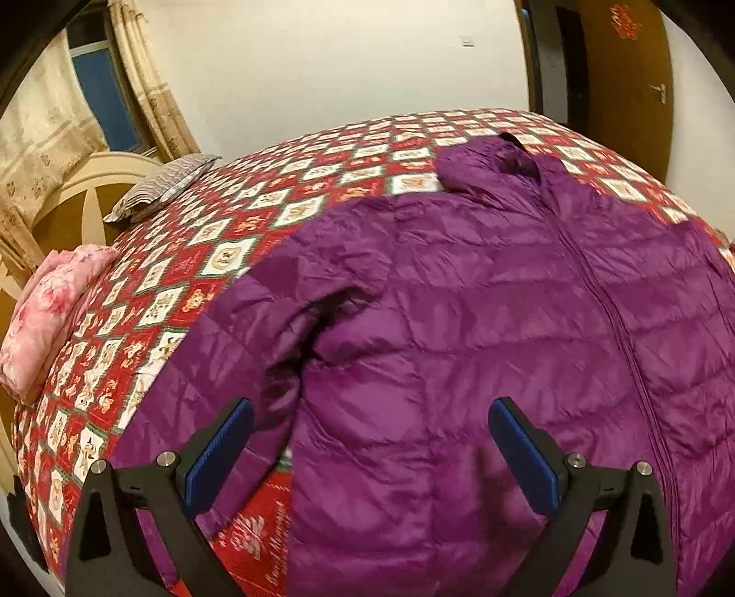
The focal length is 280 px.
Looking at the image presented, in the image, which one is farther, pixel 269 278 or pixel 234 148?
pixel 234 148

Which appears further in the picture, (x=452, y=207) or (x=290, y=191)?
(x=290, y=191)

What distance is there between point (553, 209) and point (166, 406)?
445 millimetres

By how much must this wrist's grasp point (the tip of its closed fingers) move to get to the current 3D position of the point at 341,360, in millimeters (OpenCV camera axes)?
(-18, -6, 50)

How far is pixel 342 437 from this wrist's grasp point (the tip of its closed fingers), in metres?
0.04

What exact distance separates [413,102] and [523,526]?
216.3 centimetres

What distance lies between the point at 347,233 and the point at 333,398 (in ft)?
0.51

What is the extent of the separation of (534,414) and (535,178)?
0.35 metres

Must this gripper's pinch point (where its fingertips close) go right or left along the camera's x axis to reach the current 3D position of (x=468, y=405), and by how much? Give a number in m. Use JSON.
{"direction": "right", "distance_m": 0.055}

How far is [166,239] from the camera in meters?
0.54

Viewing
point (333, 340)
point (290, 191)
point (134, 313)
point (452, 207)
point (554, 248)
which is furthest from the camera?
point (290, 191)

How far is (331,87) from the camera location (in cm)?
145.1

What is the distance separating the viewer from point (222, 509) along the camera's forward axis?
14.0 cm

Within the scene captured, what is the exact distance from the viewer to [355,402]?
0.16 metres

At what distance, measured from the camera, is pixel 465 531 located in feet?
0.34

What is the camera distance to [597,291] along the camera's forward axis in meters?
0.17

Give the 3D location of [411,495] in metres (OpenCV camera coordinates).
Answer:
(0.021, 0.090, 0.122)

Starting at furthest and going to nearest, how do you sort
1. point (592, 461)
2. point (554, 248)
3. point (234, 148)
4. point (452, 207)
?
point (234, 148) > point (452, 207) > point (554, 248) > point (592, 461)

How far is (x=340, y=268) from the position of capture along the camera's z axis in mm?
235

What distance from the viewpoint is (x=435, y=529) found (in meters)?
0.11

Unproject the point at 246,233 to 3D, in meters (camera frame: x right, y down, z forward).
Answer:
(-0.203, -0.138, 0.419)

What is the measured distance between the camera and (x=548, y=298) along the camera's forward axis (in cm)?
18.3

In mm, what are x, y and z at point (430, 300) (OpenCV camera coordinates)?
(44, -12, 203)

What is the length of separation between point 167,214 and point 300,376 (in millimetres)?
970

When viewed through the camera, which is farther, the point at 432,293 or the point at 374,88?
the point at 374,88

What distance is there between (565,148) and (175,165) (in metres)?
1.52

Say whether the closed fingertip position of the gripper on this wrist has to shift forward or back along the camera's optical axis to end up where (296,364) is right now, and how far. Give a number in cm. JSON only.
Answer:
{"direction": "forward", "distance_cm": 5.1}
